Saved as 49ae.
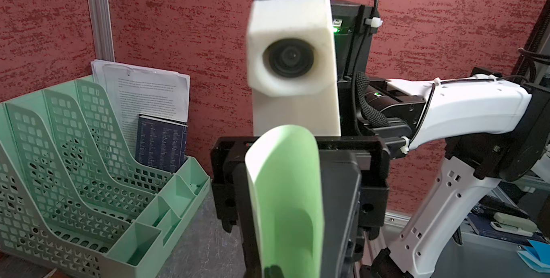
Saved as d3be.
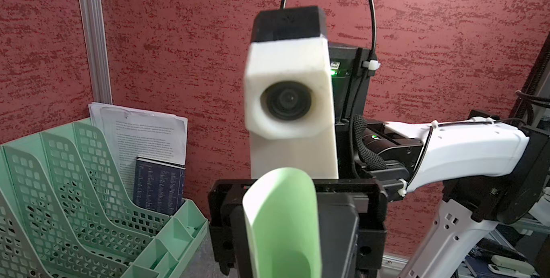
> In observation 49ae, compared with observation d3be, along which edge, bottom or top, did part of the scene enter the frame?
bottom
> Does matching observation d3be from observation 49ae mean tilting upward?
yes
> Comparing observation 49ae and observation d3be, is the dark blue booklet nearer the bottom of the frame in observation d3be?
yes
